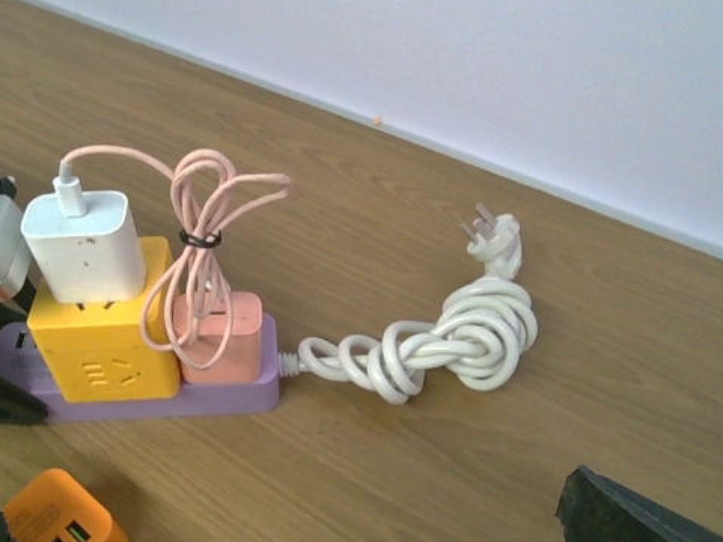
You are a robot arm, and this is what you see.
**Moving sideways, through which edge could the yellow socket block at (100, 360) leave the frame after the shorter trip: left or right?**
left

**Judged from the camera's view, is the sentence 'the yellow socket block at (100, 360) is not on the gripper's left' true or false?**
false

